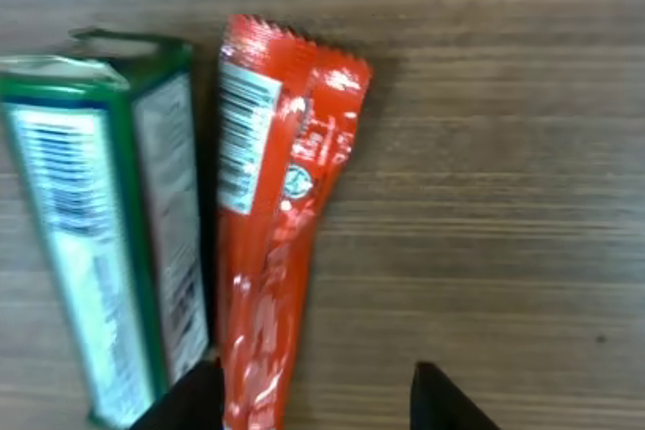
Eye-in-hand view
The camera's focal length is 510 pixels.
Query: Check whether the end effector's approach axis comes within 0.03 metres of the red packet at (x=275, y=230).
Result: yes
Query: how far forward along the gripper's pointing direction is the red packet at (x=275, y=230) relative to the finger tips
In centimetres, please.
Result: 3.8 centimetres
